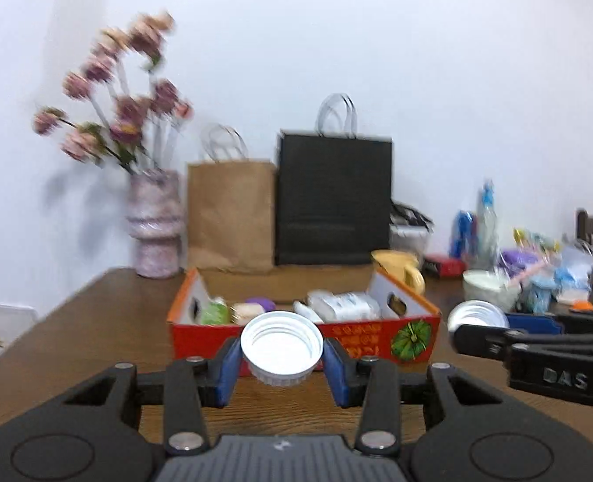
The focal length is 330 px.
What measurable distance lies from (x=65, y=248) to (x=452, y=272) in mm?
1066

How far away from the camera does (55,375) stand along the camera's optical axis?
0.299m

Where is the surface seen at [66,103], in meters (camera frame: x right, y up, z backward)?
(-0.632, 0.400, -0.691)

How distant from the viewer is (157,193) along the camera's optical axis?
657mm

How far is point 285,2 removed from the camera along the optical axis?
70.6 centimetres

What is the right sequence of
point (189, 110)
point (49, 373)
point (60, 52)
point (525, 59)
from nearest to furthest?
point (49, 373) → point (189, 110) → point (60, 52) → point (525, 59)

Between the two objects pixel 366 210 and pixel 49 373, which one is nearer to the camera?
pixel 49 373

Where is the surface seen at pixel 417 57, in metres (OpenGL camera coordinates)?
(0.340, 0.515, -0.766)

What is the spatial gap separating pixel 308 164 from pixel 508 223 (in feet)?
2.247

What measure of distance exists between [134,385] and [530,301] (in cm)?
73.0

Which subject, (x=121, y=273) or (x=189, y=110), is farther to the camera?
(x=121, y=273)

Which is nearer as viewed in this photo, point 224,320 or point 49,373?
point 49,373

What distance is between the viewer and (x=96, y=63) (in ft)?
1.520

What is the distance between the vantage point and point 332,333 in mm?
358

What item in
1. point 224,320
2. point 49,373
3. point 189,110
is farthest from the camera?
point 189,110

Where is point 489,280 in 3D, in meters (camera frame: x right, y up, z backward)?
(0.395, -0.073, -0.583)

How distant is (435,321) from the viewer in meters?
0.381

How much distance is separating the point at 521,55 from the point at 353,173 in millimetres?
812

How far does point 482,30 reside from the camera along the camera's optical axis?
2.491 ft

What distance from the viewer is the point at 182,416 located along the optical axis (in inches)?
2.59

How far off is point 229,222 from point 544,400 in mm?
688

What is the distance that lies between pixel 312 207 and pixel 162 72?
0.521 metres

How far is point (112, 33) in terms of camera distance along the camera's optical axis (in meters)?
0.484
